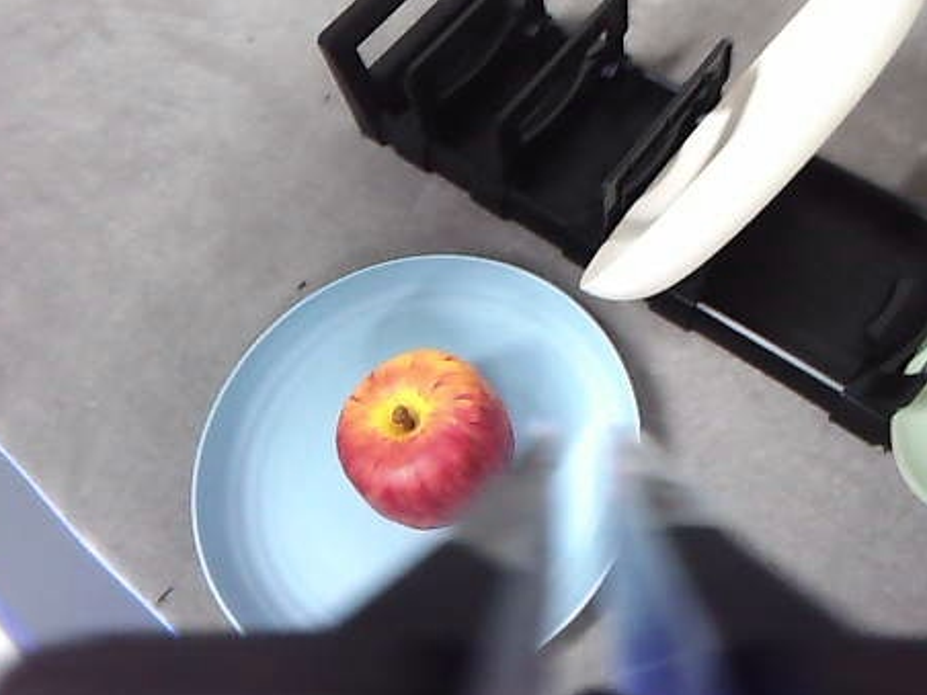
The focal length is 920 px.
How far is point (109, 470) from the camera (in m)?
0.444
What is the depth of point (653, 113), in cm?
50.5
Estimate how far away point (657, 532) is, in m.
0.098
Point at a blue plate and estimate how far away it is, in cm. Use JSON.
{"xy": [296, 550], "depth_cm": 41.4}
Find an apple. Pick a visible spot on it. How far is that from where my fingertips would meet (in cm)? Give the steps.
Where the fingertips would meet: pixel (583, 453), depth ≈ 13.4 cm
Apple: pixel (425, 433), depth ≈ 36.7 cm
Ahead = object depth − fingertip depth = 36.7 − 13.4 = 23.3 cm
Right of the fingertips ≈ -6.3 cm
Down from the fingertips ≈ 3.7 cm
Total distance = √(ahead² + right² + down²) = √(23.3² + (-6.3)² + 3.7²) = 24.4 cm
